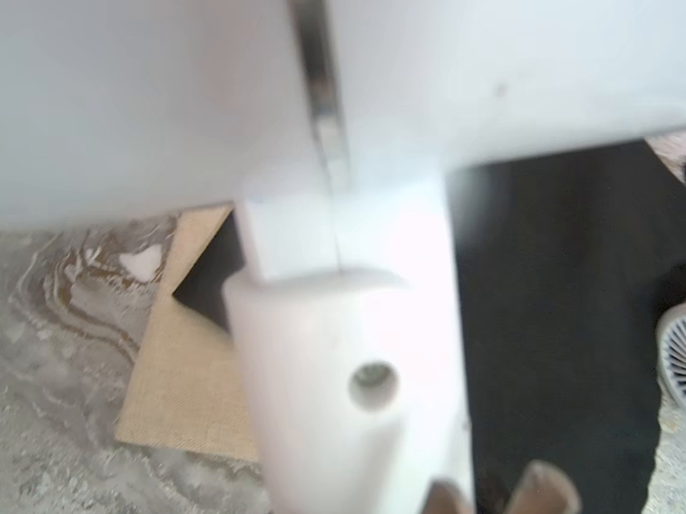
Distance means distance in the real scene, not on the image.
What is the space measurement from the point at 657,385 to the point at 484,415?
0.094 m

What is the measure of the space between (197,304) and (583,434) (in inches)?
7.86

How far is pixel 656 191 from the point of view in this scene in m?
0.211

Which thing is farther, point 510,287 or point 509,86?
point 510,287

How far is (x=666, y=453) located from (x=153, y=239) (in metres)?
0.299

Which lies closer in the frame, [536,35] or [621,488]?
[536,35]

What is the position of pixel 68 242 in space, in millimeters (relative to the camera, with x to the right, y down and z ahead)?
(-144, -7, 240)

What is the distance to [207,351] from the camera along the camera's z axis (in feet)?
0.731

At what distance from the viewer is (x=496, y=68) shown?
4.3cm

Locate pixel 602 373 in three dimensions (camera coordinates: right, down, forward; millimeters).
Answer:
(128, 54, 188)

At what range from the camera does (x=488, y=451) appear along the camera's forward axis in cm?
18.8

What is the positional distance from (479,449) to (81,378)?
20.0 centimetres

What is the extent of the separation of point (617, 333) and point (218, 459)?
20.8 centimetres

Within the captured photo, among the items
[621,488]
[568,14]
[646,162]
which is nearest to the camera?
[568,14]

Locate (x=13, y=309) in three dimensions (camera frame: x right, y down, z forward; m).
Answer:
(-0.166, 0.025, 0.234)

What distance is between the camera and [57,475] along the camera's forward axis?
215mm

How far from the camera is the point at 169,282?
0.763 ft

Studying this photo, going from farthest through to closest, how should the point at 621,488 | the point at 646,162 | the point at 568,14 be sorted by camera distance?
the point at 646,162
the point at 621,488
the point at 568,14

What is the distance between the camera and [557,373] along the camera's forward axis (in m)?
0.192

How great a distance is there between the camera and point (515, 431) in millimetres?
188

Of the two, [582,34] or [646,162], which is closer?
[582,34]

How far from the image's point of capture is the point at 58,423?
0.722 feet

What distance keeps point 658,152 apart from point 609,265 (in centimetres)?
9.9
